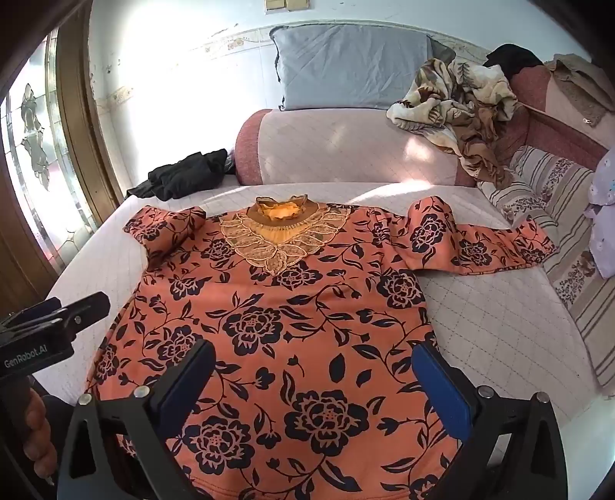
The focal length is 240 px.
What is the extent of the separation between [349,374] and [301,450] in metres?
0.099

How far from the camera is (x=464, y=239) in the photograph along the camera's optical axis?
414 mm

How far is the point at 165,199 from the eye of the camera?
0.649 m

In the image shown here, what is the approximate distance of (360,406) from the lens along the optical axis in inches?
8.23

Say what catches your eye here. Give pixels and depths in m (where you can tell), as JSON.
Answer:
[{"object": "lilac fabric", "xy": [604, 215]}, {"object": "striped cushion", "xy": [557, 215]}, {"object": "bolster", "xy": [346, 150], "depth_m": 0.643}]

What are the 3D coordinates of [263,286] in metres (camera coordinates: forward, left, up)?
(0.324, 0.066, -0.023)

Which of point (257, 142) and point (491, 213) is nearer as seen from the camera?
point (491, 213)

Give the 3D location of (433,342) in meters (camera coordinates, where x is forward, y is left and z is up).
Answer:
(0.250, -0.148, -0.088)

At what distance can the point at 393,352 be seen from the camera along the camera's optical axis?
0.842 ft

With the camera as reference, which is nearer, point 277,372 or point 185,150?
point 277,372

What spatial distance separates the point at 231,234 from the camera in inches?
18.53

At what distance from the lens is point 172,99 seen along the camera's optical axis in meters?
0.744

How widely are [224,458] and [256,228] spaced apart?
16.36 inches

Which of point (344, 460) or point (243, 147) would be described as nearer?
point (344, 460)

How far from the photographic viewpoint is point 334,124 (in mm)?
630

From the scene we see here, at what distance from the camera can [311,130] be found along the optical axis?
637 millimetres

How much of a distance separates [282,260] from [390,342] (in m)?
0.222
